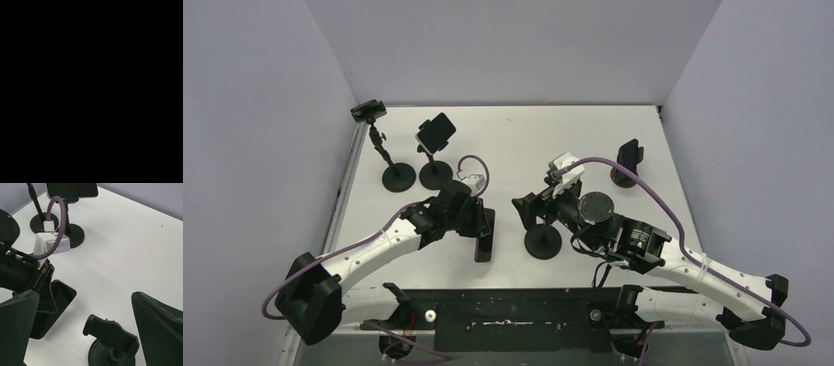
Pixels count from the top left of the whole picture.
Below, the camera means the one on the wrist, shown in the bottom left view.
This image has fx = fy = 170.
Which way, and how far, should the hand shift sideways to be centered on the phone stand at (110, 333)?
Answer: 1.4 inches to the right.
